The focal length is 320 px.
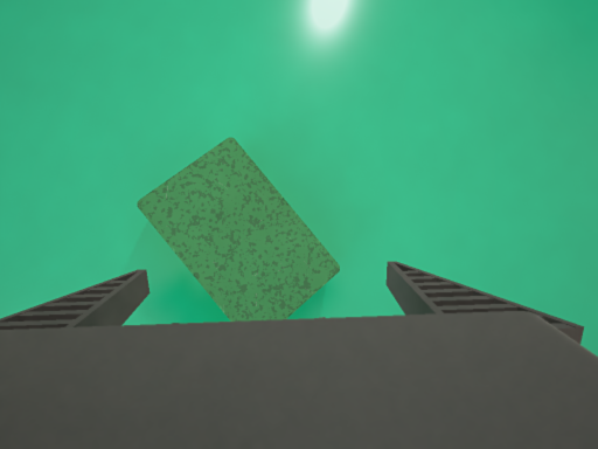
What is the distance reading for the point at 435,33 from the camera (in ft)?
0.79

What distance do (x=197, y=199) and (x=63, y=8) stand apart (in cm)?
15.7

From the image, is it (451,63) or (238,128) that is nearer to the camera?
(238,128)

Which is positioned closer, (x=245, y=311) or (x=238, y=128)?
(x=245, y=311)

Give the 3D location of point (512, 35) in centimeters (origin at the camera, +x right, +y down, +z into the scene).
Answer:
(16.9, -14.9, 25.3)

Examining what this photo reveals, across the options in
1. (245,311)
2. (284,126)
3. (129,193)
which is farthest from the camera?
(284,126)

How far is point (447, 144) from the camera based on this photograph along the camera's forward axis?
0.749 feet

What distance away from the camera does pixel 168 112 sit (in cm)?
20.0

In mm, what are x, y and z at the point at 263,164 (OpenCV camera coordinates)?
(-23, -39, 205)

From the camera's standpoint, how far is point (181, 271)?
187 millimetres

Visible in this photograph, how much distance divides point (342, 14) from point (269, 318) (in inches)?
8.52

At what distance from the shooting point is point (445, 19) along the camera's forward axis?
245 millimetres

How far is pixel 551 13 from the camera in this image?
10.34 inches

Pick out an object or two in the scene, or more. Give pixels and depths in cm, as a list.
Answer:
- sponge (238, 236): 16.9 cm

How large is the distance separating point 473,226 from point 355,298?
0.10 meters

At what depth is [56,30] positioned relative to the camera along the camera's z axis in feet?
0.65

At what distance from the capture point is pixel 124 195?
18.9 cm

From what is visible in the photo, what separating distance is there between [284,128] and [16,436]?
0.19m
